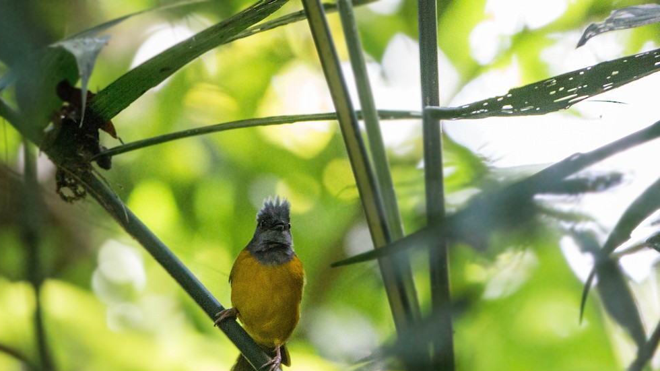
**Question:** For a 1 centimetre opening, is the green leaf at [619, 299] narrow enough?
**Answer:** No

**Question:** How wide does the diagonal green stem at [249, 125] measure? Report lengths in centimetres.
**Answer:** Approx. 0.5 centimetres

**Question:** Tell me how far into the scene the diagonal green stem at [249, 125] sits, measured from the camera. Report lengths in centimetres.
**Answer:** Approx. 69.1 centimetres

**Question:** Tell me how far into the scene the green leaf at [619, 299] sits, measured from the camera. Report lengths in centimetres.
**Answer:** Approx. 71.6 centimetres

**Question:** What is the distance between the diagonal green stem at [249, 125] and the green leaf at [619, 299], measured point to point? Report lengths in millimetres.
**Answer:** Approx. 306 millimetres

